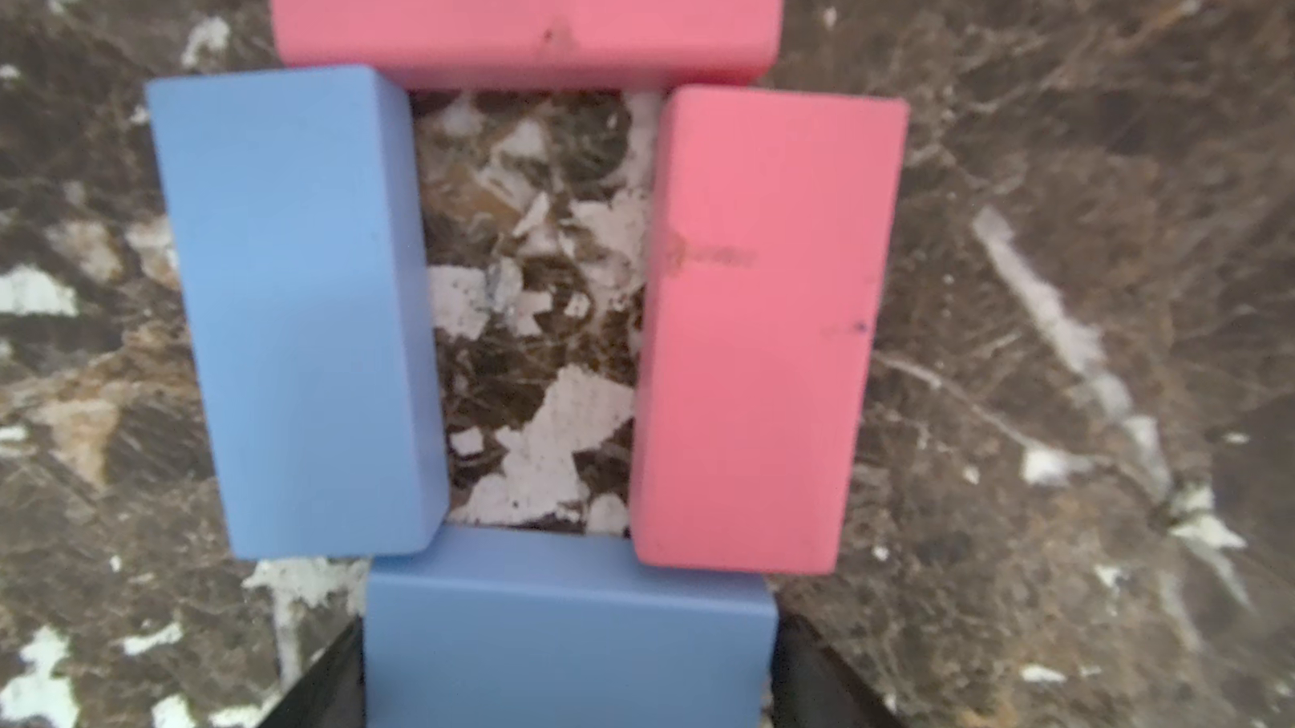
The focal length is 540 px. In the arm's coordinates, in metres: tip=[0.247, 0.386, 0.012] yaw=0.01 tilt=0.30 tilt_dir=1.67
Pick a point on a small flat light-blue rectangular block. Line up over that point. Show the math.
Small flat light-blue rectangular block: pixel (564, 684)
Going straight down, the gripper lands at: (578, 648)
Offset right in the image: about -0.002 m
Offset up in the image: about 0.006 m (measured parallel to the ground, though from here the point appears below the landing spot)
Image right, in the arm's axes = (cos(yaw), sin(yaw)) = (cos(0.01), sin(0.01)) = (1.000, 0.010)
Image up, in the arm's axes = (-sin(yaw), cos(yaw)) = (-0.010, 1.000)
Move = offset right * image right + offset up * image up = -0.002 * (1.000, 0.010) + 0.006 * (-0.010, 1.000) = (-0.002, 0.006) m
Target = tip + move = (0.247, 0.386) + (-0.002, 0.006) = (0.245, 0.392) m
Distance to move = sqrt((-0.002)^2 + 0.006^2) = 0.006 m
Lined up already (within 0.02 m)? 0.006 < 0.02, so yes
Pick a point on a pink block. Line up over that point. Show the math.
Pink block: pixel (766, 334)
Going straight down, the gripper lands at: (578, 648)
Offset right in the image: about 0.025 m
Offset up in the image: about 0.055 m
Image right, in the arm's axes = (cos(yaw), sin(yaw)) = (cos(0.01), sin(0.01)) = (1.000, 0.010)
Image up, in the arm's axes = (-sin(yaw), cos(yaw)) = (-0.010, 1.000)
Move = offset right * image right + offset up * image up = 0.025 * (1.000, 0.010) + 0.055 * (-0.010, 1.000) = (0.024, 0.055) m
Target = tip + move = (0.247, 0.386) + (0.024, 0.055) = (0.271, 0.441) m
Distance to move = sqrt(0.024^2 + 0.055^2) = 0.060 m
Lined up already (within 0.02 m)? 0.060 >= 0.02, so no
